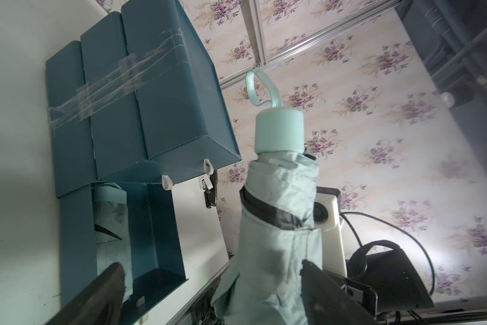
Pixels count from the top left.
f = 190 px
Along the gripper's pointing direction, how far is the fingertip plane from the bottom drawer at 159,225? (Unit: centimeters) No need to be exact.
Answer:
24
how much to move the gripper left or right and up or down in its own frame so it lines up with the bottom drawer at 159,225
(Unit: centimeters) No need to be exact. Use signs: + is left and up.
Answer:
(+12, -20)
